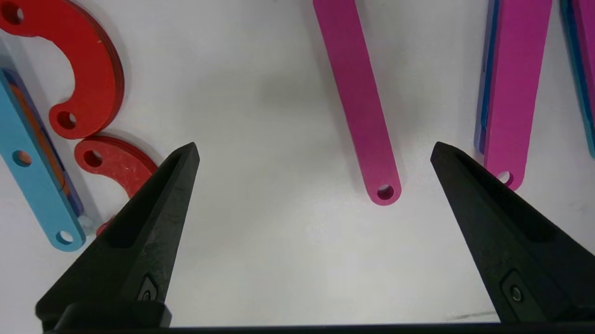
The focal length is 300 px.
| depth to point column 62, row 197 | 16.6 cm |
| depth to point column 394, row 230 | 18.0 cm |
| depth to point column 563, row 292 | 6.2 cm |
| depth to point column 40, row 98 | 15.7 cm |
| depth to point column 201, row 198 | 17.6 cm |
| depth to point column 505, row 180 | 16.0 cm |
